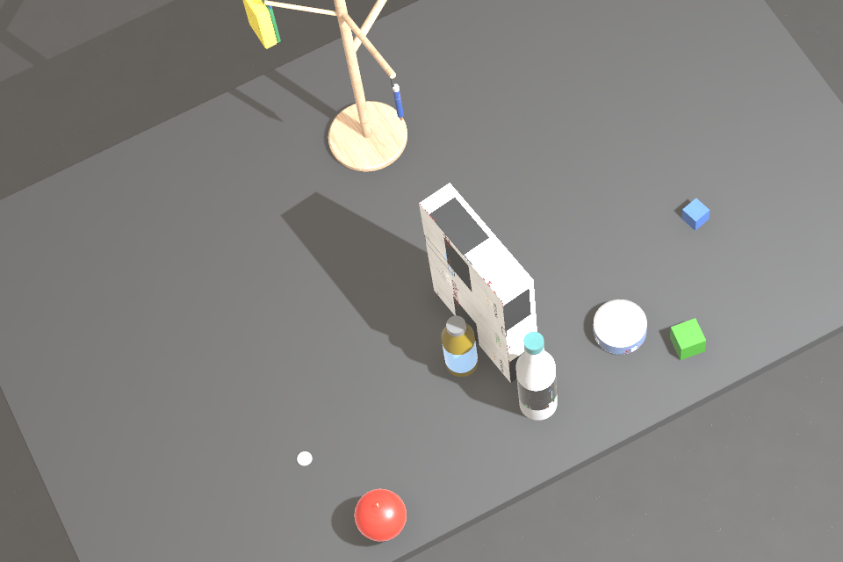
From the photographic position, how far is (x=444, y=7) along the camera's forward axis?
3.38 meters

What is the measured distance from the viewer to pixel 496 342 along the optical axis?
2965mm

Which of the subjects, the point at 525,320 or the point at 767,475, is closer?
the point at 525,320

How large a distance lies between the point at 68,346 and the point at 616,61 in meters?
1.05

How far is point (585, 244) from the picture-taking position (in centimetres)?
314.5

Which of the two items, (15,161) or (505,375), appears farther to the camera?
(15,161)

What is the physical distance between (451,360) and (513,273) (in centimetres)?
26.2

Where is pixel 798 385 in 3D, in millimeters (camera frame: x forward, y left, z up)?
(3765, -742, -205)

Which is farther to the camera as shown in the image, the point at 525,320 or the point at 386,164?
the point at 386,164

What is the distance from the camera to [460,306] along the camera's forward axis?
3033 millimetres

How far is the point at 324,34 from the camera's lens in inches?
166.82

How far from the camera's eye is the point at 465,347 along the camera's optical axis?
2968 mm

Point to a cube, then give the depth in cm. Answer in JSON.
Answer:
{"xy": [688, 339], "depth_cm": 300.6}

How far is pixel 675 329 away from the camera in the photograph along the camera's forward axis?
3.02m

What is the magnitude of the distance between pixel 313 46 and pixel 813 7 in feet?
3.60

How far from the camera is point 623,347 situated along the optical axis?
3.02 metres

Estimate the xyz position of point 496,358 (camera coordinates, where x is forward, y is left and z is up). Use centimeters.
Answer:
(302.8, -11.9, -12.3)

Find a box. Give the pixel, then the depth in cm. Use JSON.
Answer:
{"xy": [479, 277], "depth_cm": 281.9}

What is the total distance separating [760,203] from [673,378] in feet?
1.15
